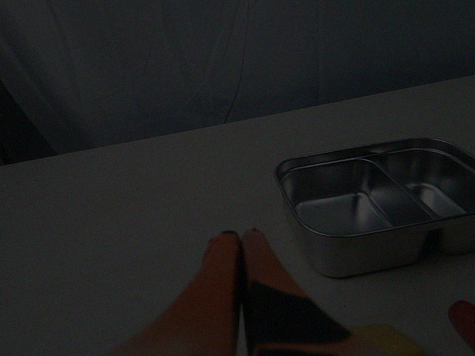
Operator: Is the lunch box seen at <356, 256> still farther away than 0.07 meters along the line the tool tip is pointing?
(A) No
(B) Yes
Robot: B
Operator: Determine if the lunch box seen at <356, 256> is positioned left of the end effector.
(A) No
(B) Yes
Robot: A
